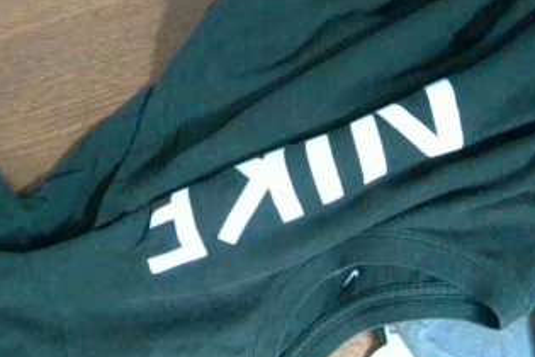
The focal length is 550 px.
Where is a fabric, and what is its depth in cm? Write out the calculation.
Pixel: (428, 104)
Endpoints: (209, 12), (451, 316)
Apparent span = sqrt((451 - 209)^2 + (316 - 12)^2) = 389 px
True span: about 28.2 cm
Depth = focal length * true span / apparent span = 550 * 28.2 / 389 = 39.9 cm
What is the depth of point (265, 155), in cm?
39.4
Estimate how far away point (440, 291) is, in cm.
37.6
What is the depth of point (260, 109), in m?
0.40
